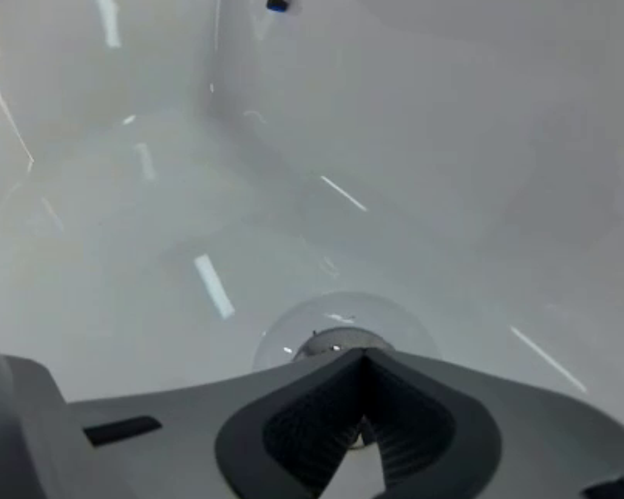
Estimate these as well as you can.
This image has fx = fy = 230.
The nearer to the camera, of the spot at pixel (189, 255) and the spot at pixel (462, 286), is the spot at pixel (462, 286).
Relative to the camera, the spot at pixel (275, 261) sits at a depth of 60.6 centimeters.
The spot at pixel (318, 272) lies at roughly 57.3 centimeters from the camera.
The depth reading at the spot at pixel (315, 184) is 67.6 centimeters.
